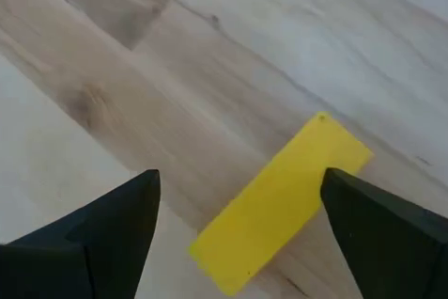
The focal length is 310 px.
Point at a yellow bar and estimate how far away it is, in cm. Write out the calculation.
Location: (265, 215)
Endpoints: (208, 273), (347, 132)
Size in pixels = sqrt((347 - 208)^2 + (273 - 132)^2) = 198 px
Physical size: about 6.4 cm
Distance from the camera = focal length * physical size / size in pixels = 310 * 6.4 / 198 = 10.0 cm
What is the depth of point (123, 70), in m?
0.128
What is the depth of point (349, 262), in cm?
9.2
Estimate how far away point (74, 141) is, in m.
0.129
